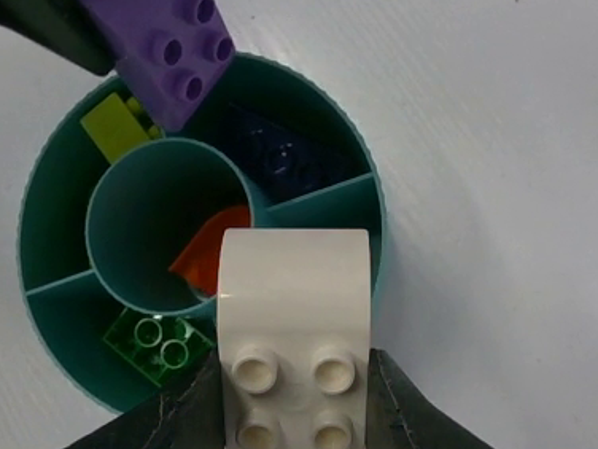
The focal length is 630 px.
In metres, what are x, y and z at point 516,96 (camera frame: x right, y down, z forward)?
(0.111, -0.065, 0.323)

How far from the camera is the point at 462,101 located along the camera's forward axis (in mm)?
328

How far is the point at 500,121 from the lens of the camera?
32.3 centimetres

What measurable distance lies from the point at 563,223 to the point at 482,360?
3.11 inches

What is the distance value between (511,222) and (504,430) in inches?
4.07

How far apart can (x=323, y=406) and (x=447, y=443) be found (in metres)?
0.048

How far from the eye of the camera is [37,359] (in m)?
0.346

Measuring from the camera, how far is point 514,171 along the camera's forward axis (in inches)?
12.48

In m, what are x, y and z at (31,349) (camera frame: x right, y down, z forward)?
(-0.149, 0.070, 0.347)

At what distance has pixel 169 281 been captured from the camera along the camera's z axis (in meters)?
0.272

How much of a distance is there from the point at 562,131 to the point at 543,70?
0.108ft

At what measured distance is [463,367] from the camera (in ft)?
0.999

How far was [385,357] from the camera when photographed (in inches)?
5.24

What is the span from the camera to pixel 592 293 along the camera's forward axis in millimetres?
300

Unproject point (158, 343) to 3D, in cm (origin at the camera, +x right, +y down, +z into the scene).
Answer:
(-6.4, 5.4, 28.2)

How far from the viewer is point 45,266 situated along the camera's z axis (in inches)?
10.41

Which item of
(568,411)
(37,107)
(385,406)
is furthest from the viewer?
(37,107)

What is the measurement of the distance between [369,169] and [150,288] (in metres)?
0.096

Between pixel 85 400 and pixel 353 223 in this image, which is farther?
pixel 85 400

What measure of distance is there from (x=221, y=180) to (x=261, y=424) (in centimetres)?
14.5

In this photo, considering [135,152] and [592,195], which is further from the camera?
[592,195]

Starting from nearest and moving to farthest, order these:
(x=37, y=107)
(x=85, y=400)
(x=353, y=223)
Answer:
(x=353, y=223) → (x=85, y=400) → (x=37, y=107)

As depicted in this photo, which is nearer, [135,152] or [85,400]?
[135,152]
